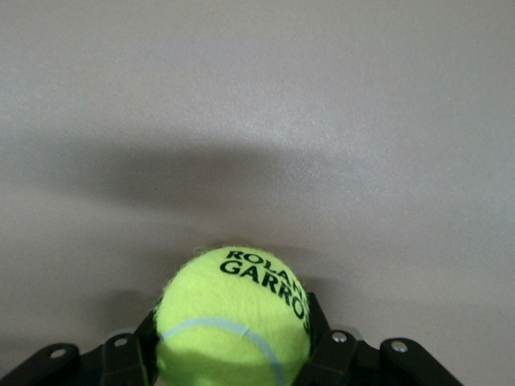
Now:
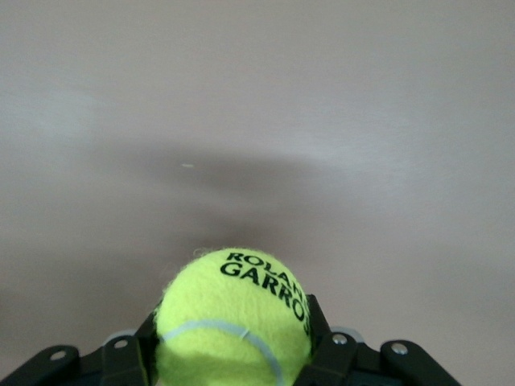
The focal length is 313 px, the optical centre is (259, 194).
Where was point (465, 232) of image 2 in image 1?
[389, 245]
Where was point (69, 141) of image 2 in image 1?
out of view
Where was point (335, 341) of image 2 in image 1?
on the gripper
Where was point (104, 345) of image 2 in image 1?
on the gripper
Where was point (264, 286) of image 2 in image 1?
moved
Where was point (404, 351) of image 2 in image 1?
on the gripper
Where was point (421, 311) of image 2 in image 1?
out of view
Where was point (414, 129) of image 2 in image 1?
[293, 30]
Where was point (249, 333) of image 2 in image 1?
moved
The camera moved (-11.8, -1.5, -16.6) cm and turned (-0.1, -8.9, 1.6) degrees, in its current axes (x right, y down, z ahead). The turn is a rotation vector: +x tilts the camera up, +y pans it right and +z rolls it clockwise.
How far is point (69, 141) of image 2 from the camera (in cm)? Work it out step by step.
In image 1: out of view, so can't triangulate
Depth by eye ≈ 34.9 cm
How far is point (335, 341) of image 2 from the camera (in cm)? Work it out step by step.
In image 1: it moves with the camera, so can't triangulate
Depth by eye ≈ 11.0 cm
